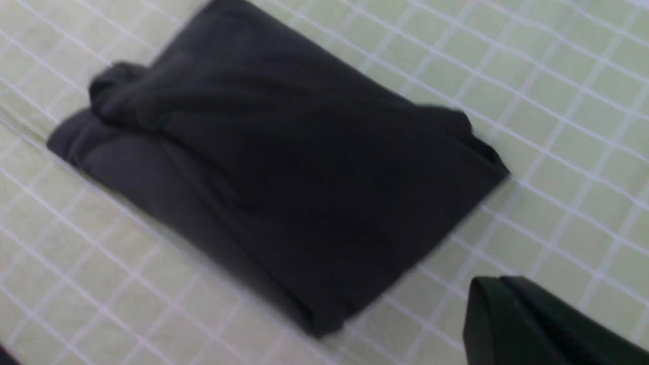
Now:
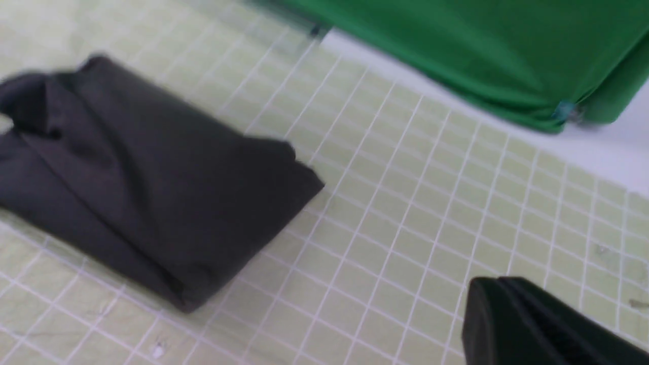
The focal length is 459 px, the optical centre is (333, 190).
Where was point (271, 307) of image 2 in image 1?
[420, 333]
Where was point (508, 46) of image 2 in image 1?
out of view
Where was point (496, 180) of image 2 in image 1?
out of view
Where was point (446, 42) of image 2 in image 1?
out of view
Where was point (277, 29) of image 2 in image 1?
out of view
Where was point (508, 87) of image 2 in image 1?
out of view
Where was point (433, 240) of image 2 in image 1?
out of view
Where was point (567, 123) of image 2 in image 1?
out of view
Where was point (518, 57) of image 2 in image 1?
out of view
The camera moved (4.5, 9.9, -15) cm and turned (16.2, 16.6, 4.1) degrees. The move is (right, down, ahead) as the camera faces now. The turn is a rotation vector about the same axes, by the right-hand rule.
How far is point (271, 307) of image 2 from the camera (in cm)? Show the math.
Match in image 1: (420, 333)
Lens distortion: small
Without the rotation = (420, 333) rotated by (-16.2, -16.6, -4.1) degrees = (304, 487)
Disparity in y = 487 - 307 = 180 px
Pixels from centre = 487 - 190 = 297 px
Depth = (focal length * move down - pixels from centre * move ahead) / disparity = (459 * 9.9 - 297 * (-15)) / 180 = (4544.1 - (-4455)) / 180 = 8999.1 / 180 = 50.0 cm
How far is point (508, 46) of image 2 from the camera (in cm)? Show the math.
Match in image 1: out of view, so can't triangulate
Estimated depth: about 68.3 cm
